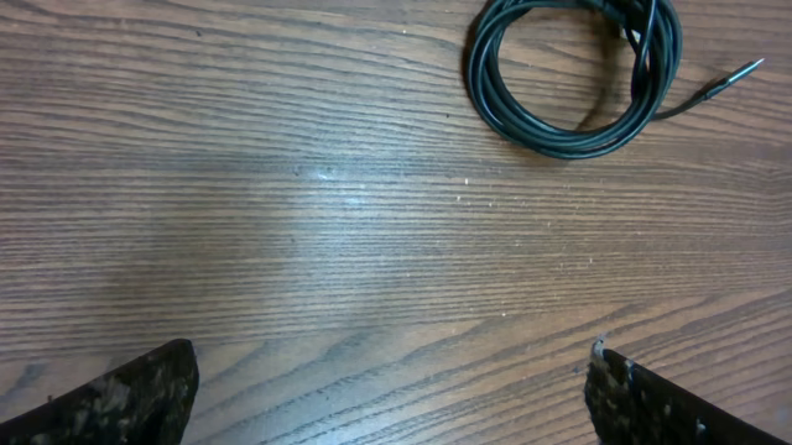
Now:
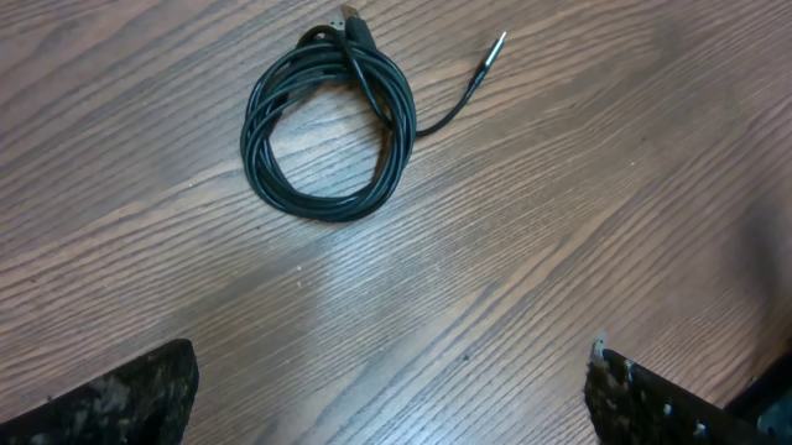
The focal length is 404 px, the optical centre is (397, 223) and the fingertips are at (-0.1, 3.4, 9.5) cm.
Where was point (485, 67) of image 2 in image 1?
[726, 83]
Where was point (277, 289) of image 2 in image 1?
[435, 191]
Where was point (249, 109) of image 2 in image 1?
out of view
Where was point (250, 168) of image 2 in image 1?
[479, 49]
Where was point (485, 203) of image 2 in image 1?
[659, 219]
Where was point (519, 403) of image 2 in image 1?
out of view
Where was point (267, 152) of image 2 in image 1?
[497, 44]
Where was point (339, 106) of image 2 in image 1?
[575, 43]
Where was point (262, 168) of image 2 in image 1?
[491, 54]
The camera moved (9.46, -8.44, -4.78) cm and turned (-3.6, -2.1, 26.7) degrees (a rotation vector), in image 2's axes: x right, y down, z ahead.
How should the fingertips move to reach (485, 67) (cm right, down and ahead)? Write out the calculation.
In image 1: (726, 83)
Lens distortion: small
With the camera's turn undone = (726, 83) rotated by (3.6, 2.1, -26.7) degrees = (652, -96)
Shift in x = 652 - 485 = 167 px
Pixels from centre = 652 - 397 = 255 px
Depth = (focal length * move right - pixels from centre * move ahead) / shift = (404 * 9.46 - 255 * (-4.78)) / 167 = (3821.84 - (-1218.9)) / 167 = 5040.74 / 167 = 30.2 cm
Right of the camera ~ 6.7 cm
Down from the camera ~ -11.8 cm
From the fingertips = (right, down, depth) - fingertips = (6.7, -11.8, 30.2) - (-0.1, 3.4, 9.5) = (6.8, -15.2, 20.7) cm
Between the fingers? no
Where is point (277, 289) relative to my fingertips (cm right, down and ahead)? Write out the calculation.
In image 1: (435, 191)
Lens distortion: small
With the camera's turn undone = (435, 191) rotated by (3.6, 2.1, -26.7) degrees = (425, 149)
Shift in x = 425 - 277 = 148 px
Pixels from centre = 425 - 397 = 28 px
Depth = (focal length * move right - pixels from centre * move ahead) / shift = (404 * 9.46 - 28 * (-4.78)) / 148 = (3821.84 - (-133.84)) / 148 = 3955.68 / 148 = 26.7 cm
Right of the camera = (x - centre x) * depth / focal length = (277 - 397) * 26.7 / 404 = -7.9 cm
Down from the camera = (y - centre y) * depth / focal length = (289 - 223) * 26.7 / 404 = 4.4 cm
From the fingertips = (right, down, depth) - fingertips = (-7.9, 4.4, 26.7) - (-0.1, 3.4, 9.5) = (-7.8, 1.0, 17.2) cm
Between the fingers? no
